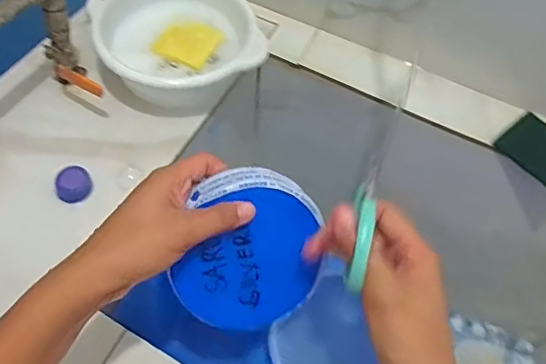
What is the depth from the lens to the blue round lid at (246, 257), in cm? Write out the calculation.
Opposite edges: (244, 166), (244, 332)
True size across the line of sight ~ 12.3 cm
Size in the image = 332 - 166 = 166 px
Focal length ~ 520 px
Depth = focal length * true size / size in the image = 520 * 12.3 / 166 = 38.5 cm
